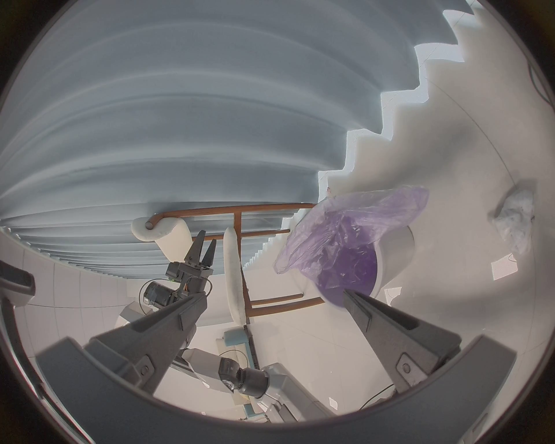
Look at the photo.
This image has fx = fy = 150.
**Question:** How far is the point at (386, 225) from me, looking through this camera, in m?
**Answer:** 0.191 meters

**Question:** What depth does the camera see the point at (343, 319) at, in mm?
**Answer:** 547 millimeters

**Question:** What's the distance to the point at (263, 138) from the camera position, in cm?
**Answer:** 37.3 centimeters

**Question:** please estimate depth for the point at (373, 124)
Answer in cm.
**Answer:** 32.5 centimeters

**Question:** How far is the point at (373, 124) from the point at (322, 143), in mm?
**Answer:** 167 millimeters

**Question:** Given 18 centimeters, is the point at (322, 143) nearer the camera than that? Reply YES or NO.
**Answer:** NO

